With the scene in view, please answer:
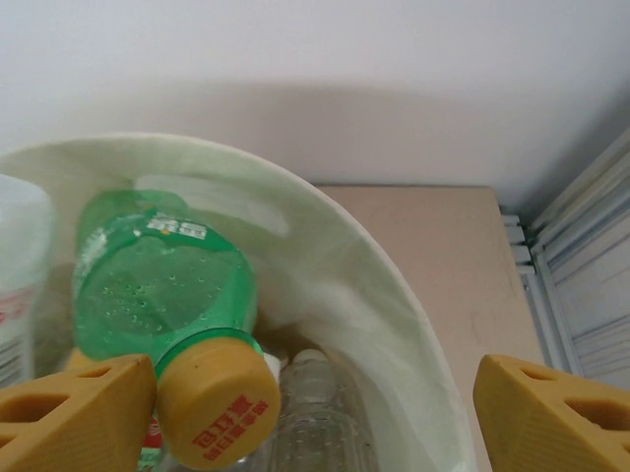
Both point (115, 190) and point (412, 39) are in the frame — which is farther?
point (412, 39)

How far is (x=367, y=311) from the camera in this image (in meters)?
0.180

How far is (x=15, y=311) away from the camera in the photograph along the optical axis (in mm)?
134

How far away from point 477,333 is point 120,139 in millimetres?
415

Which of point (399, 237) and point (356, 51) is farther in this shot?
point (399, 237)

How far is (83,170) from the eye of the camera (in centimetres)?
18.0

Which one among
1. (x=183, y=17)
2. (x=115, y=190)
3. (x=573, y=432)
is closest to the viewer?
(x=573, y=432)

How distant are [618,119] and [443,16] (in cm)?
23.9

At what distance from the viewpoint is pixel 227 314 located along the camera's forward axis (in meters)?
0.131

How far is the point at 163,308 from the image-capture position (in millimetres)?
126

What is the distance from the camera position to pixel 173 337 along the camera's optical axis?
12.2 centimetres

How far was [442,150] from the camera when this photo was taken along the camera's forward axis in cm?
49.4

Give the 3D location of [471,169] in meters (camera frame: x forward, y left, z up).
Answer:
(0.523, -0.214, 0.087)

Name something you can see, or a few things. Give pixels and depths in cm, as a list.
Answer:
- bin (394, 295): 15.4 cm
- green bottle (162, 285): 13.1 cm

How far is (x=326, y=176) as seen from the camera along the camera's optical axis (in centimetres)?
54.0

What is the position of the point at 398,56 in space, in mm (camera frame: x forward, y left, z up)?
(379, -84, 174)

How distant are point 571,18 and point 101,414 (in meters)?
0.445

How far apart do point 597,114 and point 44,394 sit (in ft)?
1.796
